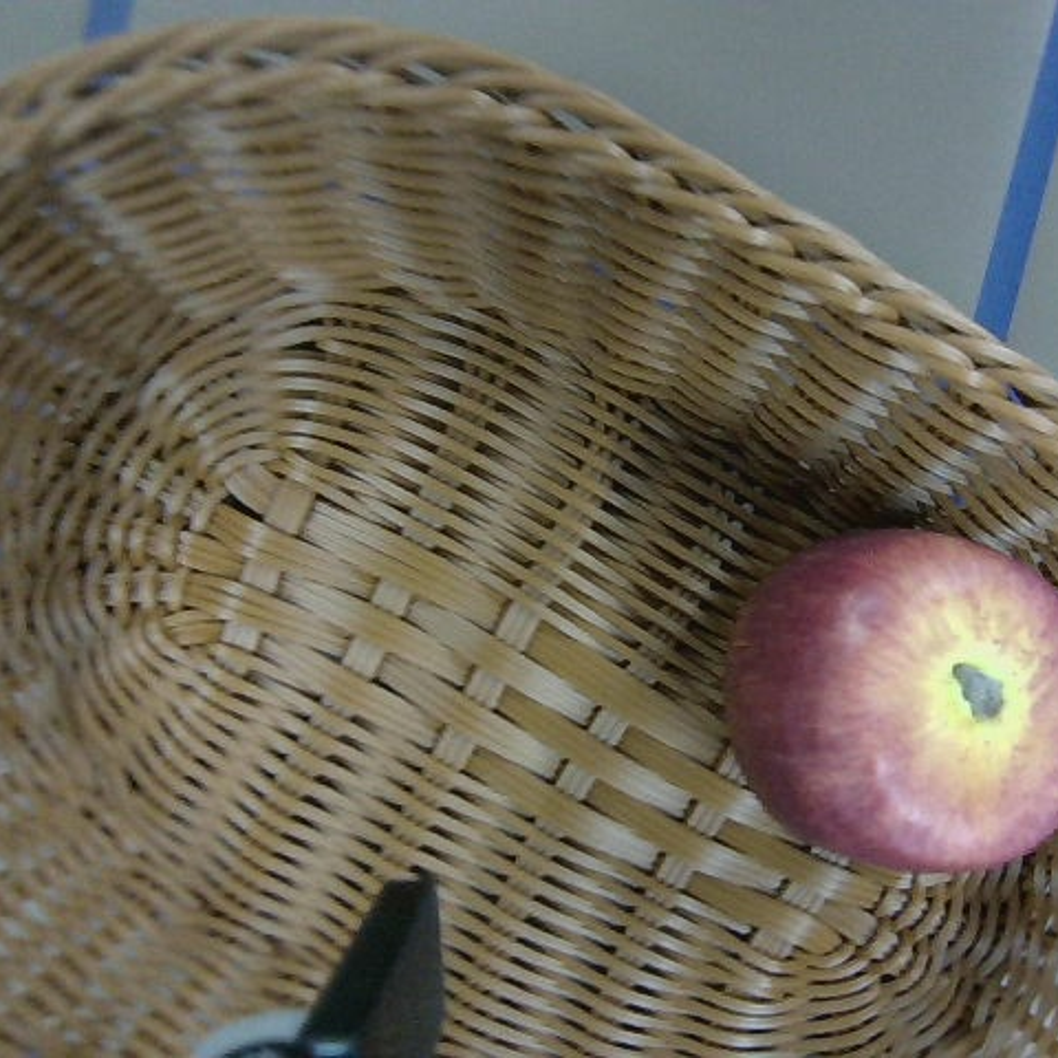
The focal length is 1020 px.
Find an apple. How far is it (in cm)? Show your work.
Pixel: (918, 710)
Edge pixels: (914, 530), (914, 869)
Size in the image = 869 - 530 = 339 px
Actual size ~ 7.0 cm
Distance from the camera = focal length * actual size / size in the image = 1020 * 7.0 / 339 = 21.1 cm
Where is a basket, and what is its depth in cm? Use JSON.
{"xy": [408, 397], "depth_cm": 25.1}
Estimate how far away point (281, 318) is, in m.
0.246
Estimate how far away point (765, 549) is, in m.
0.263
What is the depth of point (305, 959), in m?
0.258
